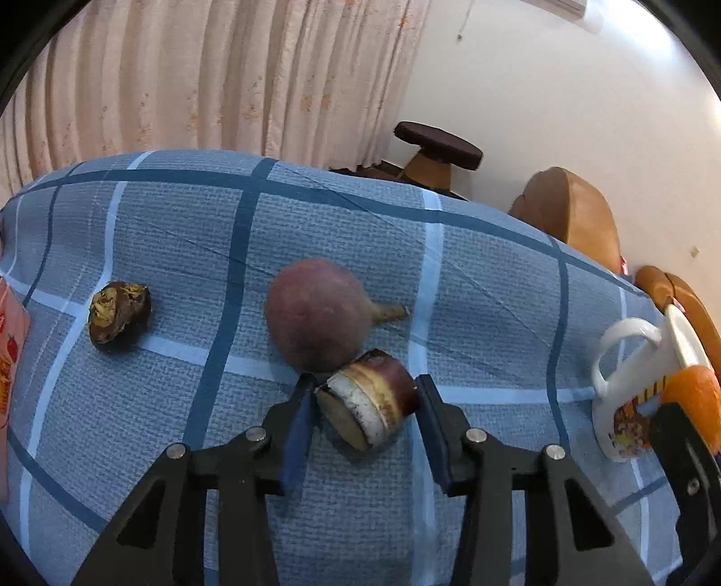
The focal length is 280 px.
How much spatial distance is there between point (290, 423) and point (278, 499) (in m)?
0.043

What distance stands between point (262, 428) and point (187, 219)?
0.124m

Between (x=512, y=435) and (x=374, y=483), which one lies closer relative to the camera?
(x=374, y=483)

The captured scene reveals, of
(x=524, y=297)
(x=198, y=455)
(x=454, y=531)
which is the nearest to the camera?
(x=198, y=455)

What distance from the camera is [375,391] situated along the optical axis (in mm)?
97

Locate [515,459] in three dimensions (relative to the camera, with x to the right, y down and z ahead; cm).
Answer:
(4.6, 4.5, 6.6)

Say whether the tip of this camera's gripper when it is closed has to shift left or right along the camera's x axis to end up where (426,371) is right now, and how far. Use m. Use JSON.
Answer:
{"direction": "right", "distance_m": 0.034}

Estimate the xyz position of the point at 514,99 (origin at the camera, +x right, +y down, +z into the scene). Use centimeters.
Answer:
(112.3, -156.2, 137.0)

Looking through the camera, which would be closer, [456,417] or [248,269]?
[456,417]

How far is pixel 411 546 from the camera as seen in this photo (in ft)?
0.280

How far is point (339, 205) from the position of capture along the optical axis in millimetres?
143

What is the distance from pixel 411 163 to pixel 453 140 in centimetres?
33.9

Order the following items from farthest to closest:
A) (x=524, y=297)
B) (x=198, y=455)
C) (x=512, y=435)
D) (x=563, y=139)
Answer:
(x=563, y=139) > (x=524, y=297) > (x=512, y=435) > (x=198, y=455)

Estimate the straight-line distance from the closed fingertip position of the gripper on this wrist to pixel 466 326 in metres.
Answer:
0.067

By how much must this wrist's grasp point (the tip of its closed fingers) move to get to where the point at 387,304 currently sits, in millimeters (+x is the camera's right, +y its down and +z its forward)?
(13, -38, 13)

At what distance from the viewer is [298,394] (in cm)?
9.9

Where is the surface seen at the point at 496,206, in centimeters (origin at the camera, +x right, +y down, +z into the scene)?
(111.4, -87.2, 200.5)

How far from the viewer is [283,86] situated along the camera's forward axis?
898 mm

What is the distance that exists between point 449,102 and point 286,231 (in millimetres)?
2296

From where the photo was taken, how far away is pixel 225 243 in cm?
13.5

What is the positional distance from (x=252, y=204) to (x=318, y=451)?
0.129 metres

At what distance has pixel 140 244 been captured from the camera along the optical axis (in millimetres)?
126

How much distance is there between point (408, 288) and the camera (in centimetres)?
14.6

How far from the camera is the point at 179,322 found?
0.425ft

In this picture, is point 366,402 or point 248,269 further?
point 248,269

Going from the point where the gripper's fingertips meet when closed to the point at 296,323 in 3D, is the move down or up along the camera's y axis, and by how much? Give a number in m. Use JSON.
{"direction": "up", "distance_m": 0.030}

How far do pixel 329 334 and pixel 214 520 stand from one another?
0.095 m
